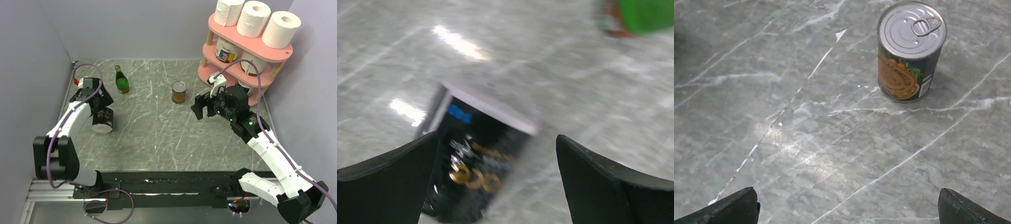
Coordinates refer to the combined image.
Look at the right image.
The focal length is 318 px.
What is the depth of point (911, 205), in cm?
39.6
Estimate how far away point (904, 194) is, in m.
0.400
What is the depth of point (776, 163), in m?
0.423
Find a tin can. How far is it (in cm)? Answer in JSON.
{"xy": [910, 49], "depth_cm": 33.6}
